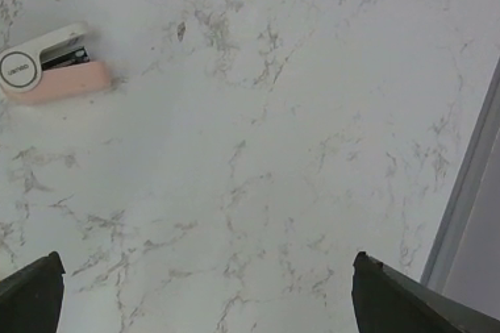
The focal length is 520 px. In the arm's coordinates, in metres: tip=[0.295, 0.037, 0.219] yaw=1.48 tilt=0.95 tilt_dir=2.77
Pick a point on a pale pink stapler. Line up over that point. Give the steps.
Pale pink stapler: pixel (49, 67)
Going straight down, the gripper lands at: (94, 239)
Offset right in the picture ≈ -0.031 m
Offset up in the picture ≈ 0.107 m
Picture right, in the arm's axes = (cos(yaw), sin(yaw)) = (cos(1.48), sin(1.48)) = (0.091, 0.996)
Picture up, in the arm's axes = (-sin(yaw), cos(yaw)) = (-0.996, 0.091)
Move = offset right × picture right + offset up × picture up = -0.031 × (0.091, 0.996) + 0.107 × (-0.996, 0.091) = (-0.109, -0.021) m
Goal = tip + move = (0.295, 0.037) + (-0.109, -0.021) = (0.186, 0.016) m
Length of the move = √((-0.109)² + (-0.021)²) = 0.111 m
Lined up before moving (within 0.02 m)? 0.111 ≥ 0.02, so no
